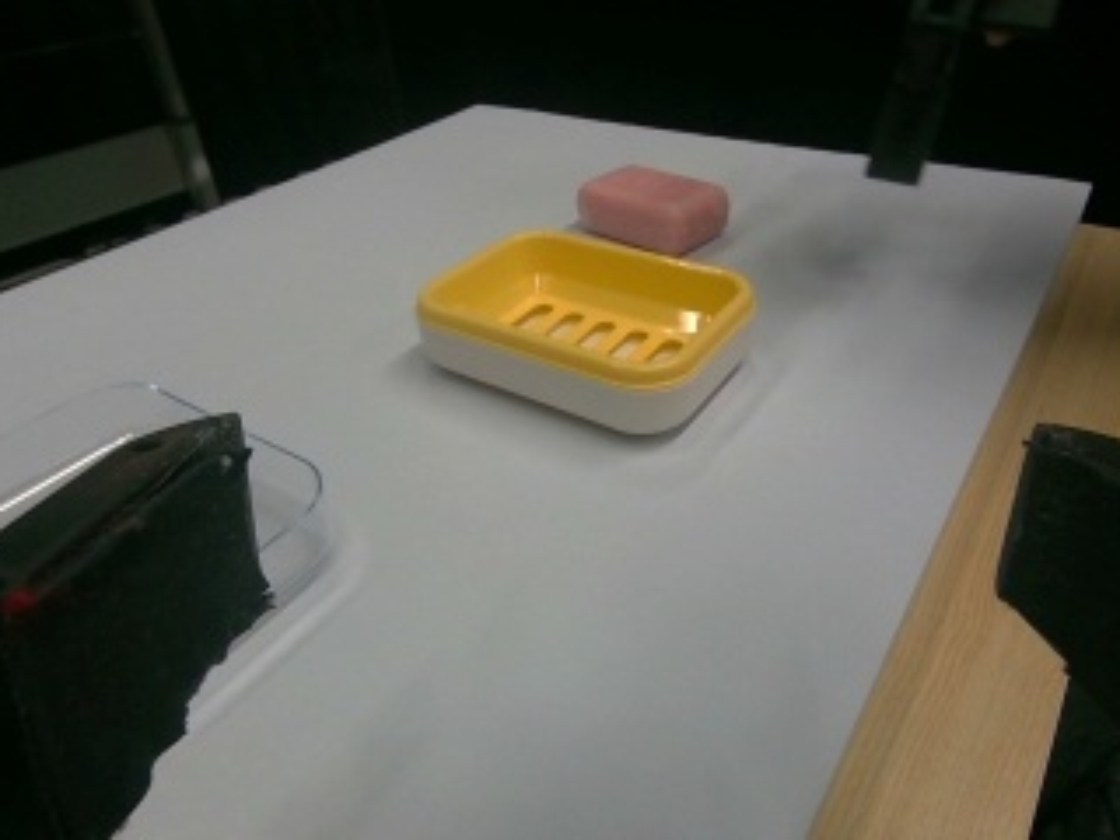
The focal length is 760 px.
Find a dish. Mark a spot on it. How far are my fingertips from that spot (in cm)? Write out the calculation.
Where the fingertips would meet: pixel (621, 470), depth: about 11.4 cm
Dish: pixel (586, 323), depth: about 35.3 cm
Ahead = object depth - fingertip depth = 35.3 - 11.4 = 23.9 cm
Right of the fingertips: about 0.4 cm
Down from the fingertips: about -5.2 cm
Distance = sqrt(ahead^2 + right^2 + down^2) = sqrt(23.9^2 + 0.4^2 + (-5.2)^2) = 24.5 cm
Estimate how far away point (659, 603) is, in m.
0.234
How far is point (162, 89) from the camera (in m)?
1.622
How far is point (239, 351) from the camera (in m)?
0.371
